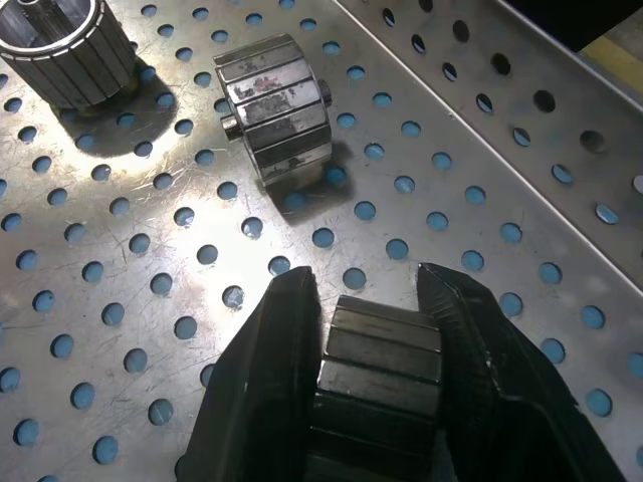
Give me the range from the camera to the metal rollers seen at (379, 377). 77 mm
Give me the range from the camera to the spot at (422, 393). 75 mm
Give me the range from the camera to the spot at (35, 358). 106 mm
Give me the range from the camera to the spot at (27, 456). 97 mm
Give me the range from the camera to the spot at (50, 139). 134 mm
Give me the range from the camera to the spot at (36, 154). 132 mm
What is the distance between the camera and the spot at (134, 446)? 97 mm
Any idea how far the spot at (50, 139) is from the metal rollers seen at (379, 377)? 134 mm
